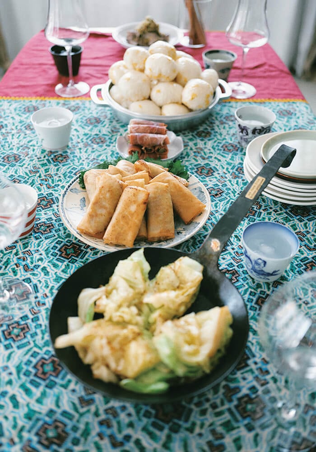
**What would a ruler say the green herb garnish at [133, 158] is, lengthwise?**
182 mm

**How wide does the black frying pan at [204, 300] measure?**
215 mm

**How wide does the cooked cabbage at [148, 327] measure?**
221 mm

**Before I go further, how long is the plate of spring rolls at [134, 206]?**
233 mm

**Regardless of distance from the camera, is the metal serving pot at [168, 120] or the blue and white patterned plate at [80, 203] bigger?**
The metal serving pot

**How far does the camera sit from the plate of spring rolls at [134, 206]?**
920 mm

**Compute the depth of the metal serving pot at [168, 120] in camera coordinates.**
1211 mm

